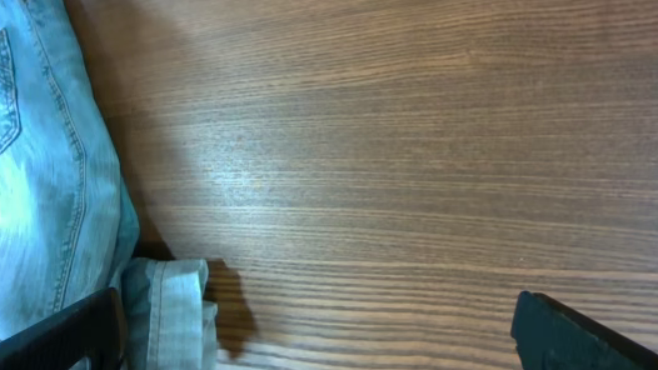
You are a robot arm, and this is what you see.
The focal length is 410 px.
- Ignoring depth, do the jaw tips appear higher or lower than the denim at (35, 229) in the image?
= lower
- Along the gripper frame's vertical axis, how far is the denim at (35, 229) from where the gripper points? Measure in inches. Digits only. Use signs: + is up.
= -4
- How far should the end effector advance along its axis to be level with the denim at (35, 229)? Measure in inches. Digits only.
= 7
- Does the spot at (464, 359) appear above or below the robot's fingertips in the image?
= below
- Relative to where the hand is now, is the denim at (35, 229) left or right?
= left
